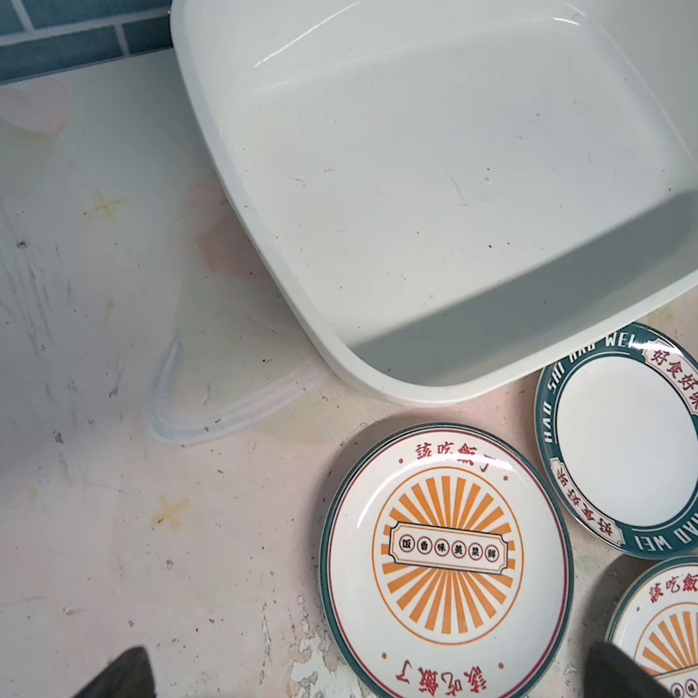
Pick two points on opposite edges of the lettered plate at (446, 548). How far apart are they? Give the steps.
Real span: about 17.7 cm
Opposite edges: (332, 632), (559, 514)
Apparent span = sqrt((559 - 332)^2 + (632 - 514)^2) = 256 px
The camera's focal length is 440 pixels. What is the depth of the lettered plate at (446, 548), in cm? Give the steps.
Distance = focal length * real span / apparent span = 440 * 17.7 / 256 = 30.4 cm
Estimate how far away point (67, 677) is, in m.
0.256
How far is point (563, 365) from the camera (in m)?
0.357
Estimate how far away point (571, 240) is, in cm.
39.3
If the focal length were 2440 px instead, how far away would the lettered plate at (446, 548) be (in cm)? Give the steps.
Distance = focal length * real span / apparent span = 2440 * 17.7 / 256 = 168.7 cm
